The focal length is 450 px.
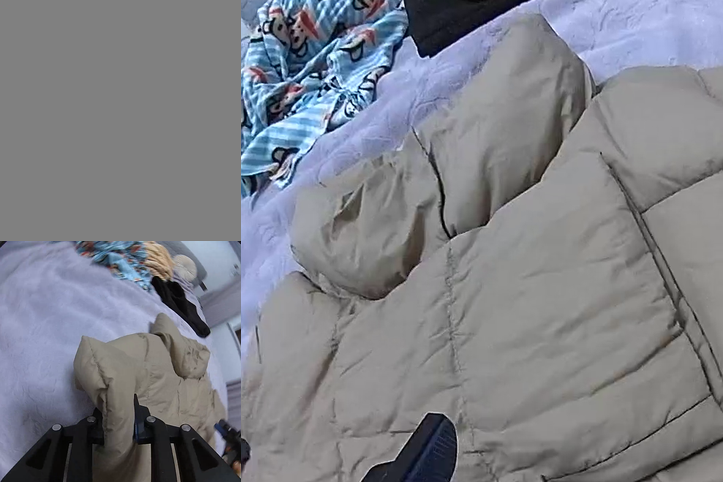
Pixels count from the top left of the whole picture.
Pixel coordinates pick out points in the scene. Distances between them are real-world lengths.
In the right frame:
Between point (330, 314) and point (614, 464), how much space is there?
215 millimetres

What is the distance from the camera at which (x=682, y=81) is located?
8.52 inches

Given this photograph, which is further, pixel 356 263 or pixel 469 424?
pixel 356 263

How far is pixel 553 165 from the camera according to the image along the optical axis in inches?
9.12

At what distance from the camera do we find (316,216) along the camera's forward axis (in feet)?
1.01

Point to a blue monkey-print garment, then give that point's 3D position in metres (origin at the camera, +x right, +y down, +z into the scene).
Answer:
(317, 53), at (-0.290, -0.314, 0.679)

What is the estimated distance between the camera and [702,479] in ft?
0.42

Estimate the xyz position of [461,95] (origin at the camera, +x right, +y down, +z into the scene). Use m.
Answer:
(-0.016, -0.090, 0.271)

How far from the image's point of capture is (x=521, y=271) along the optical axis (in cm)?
19.3

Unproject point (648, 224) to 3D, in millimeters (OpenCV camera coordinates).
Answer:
(74, -9, 192)

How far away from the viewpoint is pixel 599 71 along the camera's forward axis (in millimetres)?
303

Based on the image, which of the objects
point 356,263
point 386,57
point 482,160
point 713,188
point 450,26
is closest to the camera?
point 713,188

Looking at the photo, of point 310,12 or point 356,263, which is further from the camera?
point 310,12

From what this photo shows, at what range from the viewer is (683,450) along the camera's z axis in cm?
13.6

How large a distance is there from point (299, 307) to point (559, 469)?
226 millimetres

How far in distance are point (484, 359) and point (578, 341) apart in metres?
0.04

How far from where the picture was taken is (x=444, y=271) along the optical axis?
22.5cm

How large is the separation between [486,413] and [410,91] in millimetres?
334
